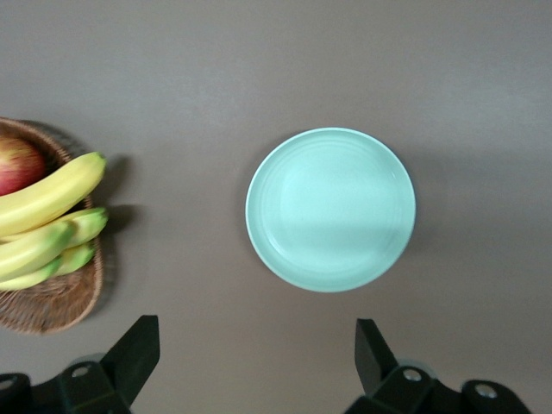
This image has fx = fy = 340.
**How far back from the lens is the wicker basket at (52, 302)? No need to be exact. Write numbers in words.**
Forty-six centimetres

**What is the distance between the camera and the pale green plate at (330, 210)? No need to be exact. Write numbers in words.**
Forty-two centimetres

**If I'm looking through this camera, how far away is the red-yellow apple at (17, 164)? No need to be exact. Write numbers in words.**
Thirty-six centimetres

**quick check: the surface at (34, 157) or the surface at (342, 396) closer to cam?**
The surface at (34, 157)

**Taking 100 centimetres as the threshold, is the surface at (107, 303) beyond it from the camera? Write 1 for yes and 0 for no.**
0

